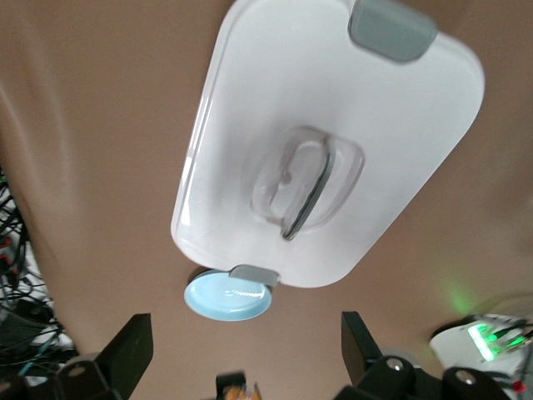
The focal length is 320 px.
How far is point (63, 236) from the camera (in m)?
0.588
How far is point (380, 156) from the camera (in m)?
0.307
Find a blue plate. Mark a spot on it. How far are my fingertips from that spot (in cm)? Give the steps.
Where the fingertips would meet: pixel (246, 318), depth ≈ 16.4 cm
Blue plate: pixel (217, 296), depth ≈ 70.5 cm
Forward = object depth − fingertip depth = 70.5 − 16.4 = 54.1 cm
Right of the fingertips ≈ -10.0 cm
Down from the fingertips ≈ 14.8 cm
Distance = √(forward² + right² + down²) = √(54.1² + (-10.0)² + 14.8²) = 57.0 cm
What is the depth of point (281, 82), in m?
0.260
